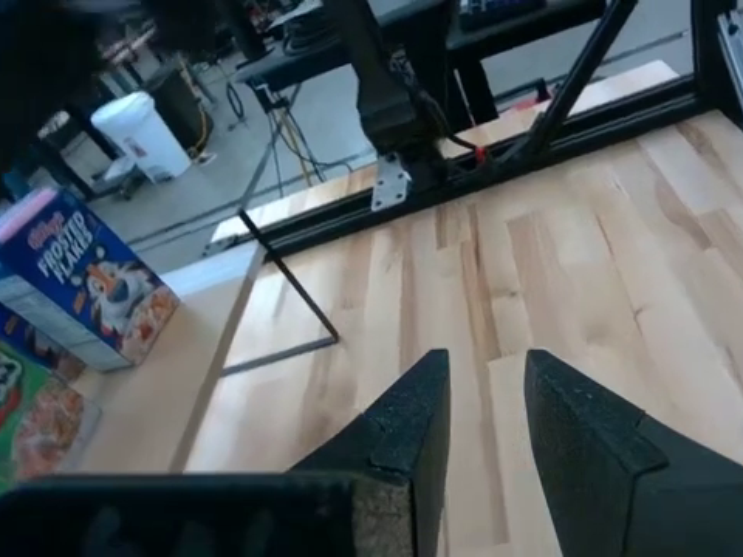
Moving the blue cereal box at pixel (51, 262) toward the green cereal box at pixel (20, 420): up or down, as seen in the picture? -> down
Right or left: which way would the blue cereal box at pixel (51, 262) need to move to be horizontally centred in the frame? -> right
Is the green cereal box at pixel (20, 420) currently to the right of your hand? -> nope
Will moving the gripper forward by 48 centimetres undershoot the blue cereal box at pixel (51, 262) at the fingertips? -> nope
Suppose the gripper extends 34 centimetres forward. Do the fingertips end up short of the point level with the green cereal box at pixel (20, 420)? -> nope
